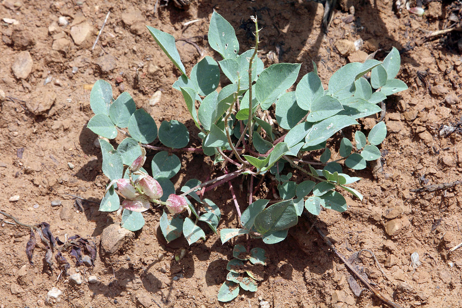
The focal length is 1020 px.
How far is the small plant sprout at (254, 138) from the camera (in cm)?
68.0
